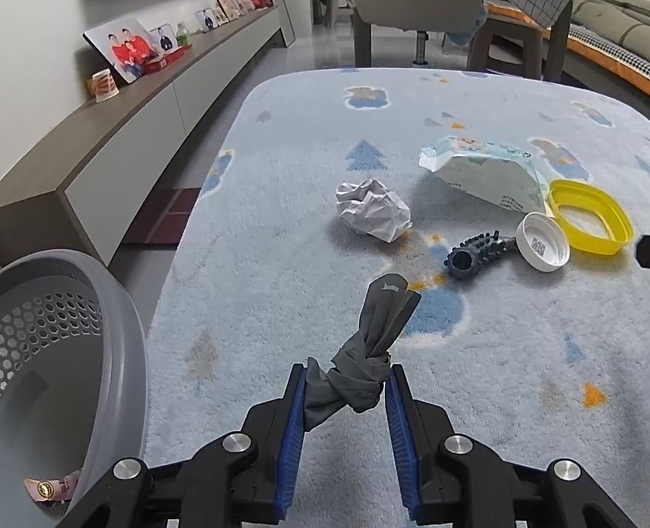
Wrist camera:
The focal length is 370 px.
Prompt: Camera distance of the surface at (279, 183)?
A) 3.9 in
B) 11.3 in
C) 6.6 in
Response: B) 11.3 in

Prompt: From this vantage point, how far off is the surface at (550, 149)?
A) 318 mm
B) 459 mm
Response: A) 318 mm

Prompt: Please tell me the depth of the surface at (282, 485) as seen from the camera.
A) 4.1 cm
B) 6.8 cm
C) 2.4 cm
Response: B) 6.8 cm

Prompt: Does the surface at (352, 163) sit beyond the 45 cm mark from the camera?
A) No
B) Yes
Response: A) No

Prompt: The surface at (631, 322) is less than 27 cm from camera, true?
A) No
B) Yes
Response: B) Yes

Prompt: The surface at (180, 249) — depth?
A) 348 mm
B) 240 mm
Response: B) 240 mm

